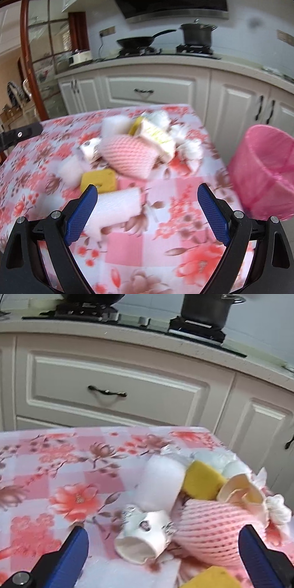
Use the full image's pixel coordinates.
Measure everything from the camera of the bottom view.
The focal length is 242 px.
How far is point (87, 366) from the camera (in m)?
0.69
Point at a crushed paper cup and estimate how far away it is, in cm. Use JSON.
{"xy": [143, 533], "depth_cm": 24.0}
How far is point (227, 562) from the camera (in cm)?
26.5
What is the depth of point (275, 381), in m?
0.63
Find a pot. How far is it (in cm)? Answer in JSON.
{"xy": [206, 306], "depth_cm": 73.7}
